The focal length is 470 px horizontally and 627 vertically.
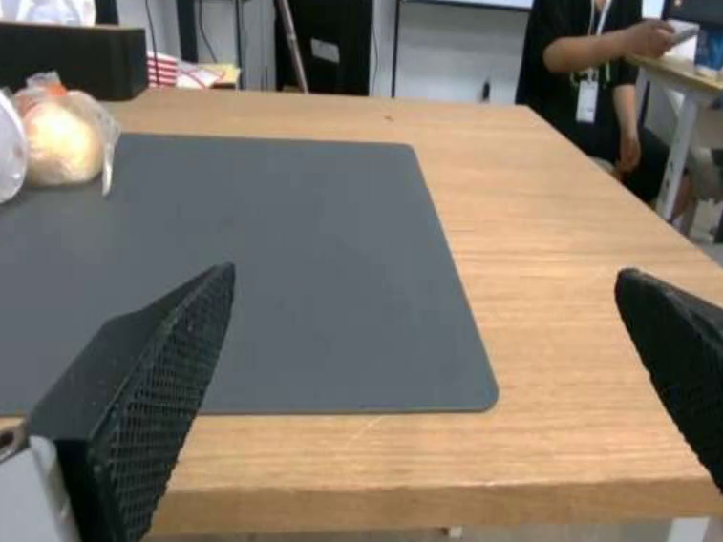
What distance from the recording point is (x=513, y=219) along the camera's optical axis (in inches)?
17.33

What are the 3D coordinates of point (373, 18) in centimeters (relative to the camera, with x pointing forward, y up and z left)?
(263.9, 109.5, -7.8)

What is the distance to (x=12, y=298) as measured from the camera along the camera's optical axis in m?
0.318

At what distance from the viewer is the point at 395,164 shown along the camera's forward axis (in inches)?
21.69

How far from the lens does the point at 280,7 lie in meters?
2.573

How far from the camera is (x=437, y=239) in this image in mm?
403

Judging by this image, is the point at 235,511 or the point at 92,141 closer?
the point at 235,511

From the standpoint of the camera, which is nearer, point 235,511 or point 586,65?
point 235,511

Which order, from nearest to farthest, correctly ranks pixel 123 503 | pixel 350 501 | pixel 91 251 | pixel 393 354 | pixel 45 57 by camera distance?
1. pixel 123 503
2. pixel 350 501
3. pixel 393 354
4. pixel 91 251
5. pixel 45 57

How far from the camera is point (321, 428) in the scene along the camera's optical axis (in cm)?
23.6

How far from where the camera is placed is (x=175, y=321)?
0.089 m

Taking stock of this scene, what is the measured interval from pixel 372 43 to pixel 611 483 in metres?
2.716

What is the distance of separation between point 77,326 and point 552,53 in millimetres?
1695

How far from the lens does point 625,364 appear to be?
0.277 metres

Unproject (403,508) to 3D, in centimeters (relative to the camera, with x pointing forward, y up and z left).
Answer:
(21.3, -8.2, -2.0)

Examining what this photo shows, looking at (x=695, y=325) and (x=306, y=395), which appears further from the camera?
(x=306, y=395)

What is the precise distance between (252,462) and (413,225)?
9.70 inches

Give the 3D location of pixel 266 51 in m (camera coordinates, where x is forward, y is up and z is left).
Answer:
(2.536, 0.906, 0.511)

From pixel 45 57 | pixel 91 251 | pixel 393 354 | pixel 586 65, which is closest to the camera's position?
pixel 393 354

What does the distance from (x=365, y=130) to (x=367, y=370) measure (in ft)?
1.454

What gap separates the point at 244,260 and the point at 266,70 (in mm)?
2385

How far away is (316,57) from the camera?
8.801 ft

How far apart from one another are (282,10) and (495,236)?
8.088 ft
